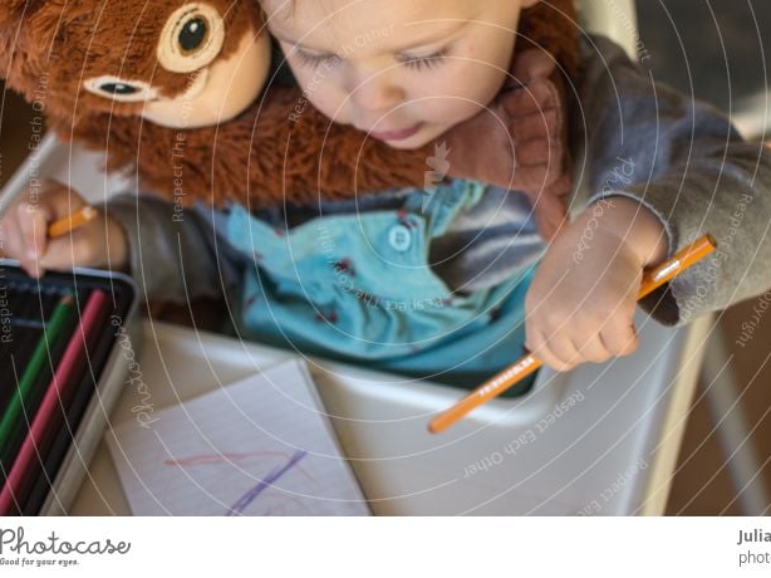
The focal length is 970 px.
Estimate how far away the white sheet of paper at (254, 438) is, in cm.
41.7
